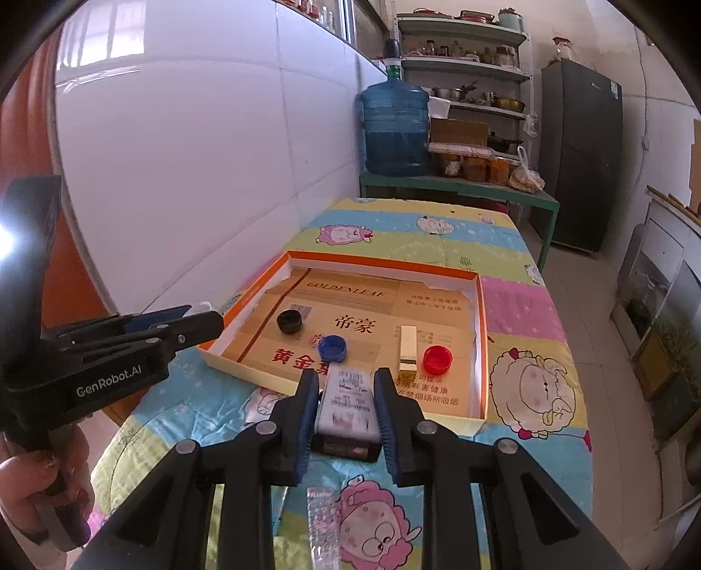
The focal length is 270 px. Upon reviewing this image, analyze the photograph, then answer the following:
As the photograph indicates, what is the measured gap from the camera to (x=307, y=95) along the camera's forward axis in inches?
19.60

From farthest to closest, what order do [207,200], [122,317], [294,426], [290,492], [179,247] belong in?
[207,200]
[179,247]
[290,492]
[122,317]
[294,426]

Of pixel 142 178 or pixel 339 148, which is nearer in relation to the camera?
pixel 142 178

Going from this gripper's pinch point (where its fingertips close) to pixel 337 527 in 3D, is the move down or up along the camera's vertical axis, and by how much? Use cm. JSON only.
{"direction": "down", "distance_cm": 12.2}

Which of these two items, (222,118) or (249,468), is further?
(222,118)

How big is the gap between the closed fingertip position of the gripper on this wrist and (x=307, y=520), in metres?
0.138

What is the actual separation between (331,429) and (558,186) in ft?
6.949

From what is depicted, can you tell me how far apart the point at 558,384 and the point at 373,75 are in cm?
140.9

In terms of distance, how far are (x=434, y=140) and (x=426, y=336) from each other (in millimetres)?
976

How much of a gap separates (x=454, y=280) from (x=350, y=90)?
32.47 inches

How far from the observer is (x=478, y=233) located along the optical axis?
0.532 metres

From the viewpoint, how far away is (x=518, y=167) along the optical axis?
82.2 cm

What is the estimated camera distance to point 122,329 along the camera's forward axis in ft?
0.446

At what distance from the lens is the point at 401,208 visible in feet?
2.181

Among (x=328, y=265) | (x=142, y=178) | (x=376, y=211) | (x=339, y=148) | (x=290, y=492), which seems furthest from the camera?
(x=339, y=148)

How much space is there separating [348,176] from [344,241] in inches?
18.23

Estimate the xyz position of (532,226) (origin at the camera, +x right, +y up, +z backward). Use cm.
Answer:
(160.6, 69.6, -186.7)

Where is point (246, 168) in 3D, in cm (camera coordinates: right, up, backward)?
(-17.2, 23.3, -38.9)

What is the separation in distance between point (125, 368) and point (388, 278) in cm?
36.3

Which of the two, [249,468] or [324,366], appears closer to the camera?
[249,468]

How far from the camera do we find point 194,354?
30.3 centimetres

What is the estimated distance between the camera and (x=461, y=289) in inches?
14.22

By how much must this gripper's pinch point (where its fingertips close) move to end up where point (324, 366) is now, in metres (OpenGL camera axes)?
(-0.026, -0.028, -0.152)

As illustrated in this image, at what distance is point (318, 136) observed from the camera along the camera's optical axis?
598 millimetres

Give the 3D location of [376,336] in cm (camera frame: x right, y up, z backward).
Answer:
(3.3, -3.5, -30.7)

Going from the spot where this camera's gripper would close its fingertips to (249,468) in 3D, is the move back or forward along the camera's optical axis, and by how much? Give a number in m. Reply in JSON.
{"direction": "back", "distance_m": 0.070}

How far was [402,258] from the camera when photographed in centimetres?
45.1
